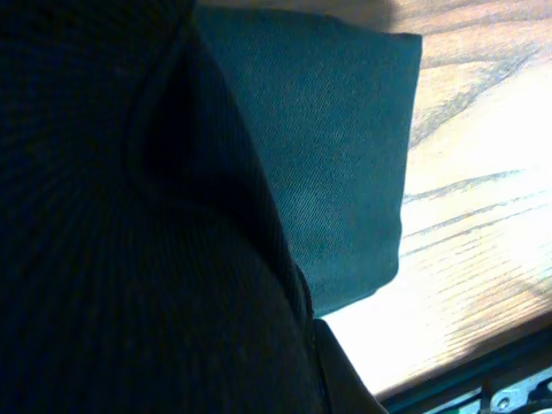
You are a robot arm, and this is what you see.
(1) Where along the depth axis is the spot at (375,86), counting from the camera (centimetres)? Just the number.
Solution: 15.8
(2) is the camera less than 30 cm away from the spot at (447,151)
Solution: yes
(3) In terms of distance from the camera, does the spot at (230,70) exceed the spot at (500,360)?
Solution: no
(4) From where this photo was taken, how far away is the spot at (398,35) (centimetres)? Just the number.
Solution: 15.3
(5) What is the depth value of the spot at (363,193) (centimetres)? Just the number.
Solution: 17.9
